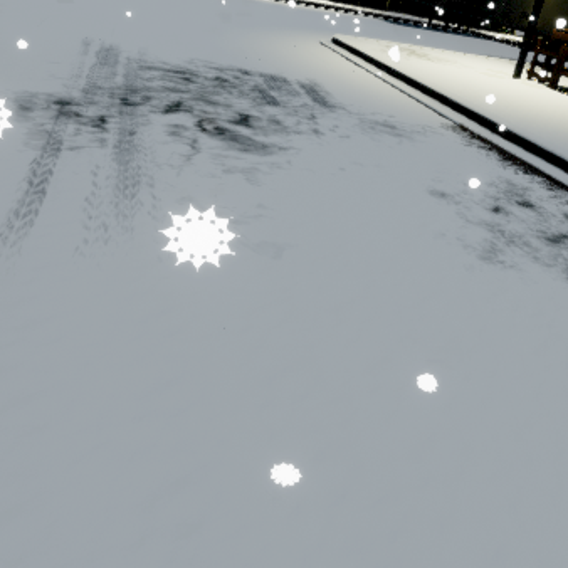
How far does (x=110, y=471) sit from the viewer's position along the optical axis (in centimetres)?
260

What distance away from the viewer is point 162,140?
21.1 ft

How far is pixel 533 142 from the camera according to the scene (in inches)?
315

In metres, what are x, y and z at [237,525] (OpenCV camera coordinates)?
(-0.17, 0.99, 2.44)

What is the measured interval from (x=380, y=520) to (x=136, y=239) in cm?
280

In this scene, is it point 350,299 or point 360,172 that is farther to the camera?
point 360,172

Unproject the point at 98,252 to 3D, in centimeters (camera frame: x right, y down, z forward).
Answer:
(-132, -26, 410)

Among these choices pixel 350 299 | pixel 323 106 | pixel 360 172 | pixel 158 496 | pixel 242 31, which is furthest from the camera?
pixel 242 31

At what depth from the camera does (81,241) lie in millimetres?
4236

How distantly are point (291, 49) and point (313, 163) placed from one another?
369 inches

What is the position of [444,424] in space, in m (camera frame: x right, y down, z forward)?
(0.91, 0.77, 3.03)

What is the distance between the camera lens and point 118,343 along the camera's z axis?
3334 mm

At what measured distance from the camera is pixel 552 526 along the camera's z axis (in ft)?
8.35

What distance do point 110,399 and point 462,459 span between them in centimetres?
183

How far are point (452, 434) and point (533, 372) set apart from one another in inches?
35.9

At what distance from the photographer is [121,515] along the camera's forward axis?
244 centimetres

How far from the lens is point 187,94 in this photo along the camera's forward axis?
8406mm

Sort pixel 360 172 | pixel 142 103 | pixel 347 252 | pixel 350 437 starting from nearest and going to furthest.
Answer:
pixel 350 437
pixel 347 252
pixel 360 172
pixel 142 103

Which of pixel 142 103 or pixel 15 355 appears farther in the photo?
pixel 142 103

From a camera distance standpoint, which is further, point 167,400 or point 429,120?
point 429,120

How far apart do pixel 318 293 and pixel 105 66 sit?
23.9ft

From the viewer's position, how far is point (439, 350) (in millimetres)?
3565

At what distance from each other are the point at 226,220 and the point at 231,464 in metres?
1.57
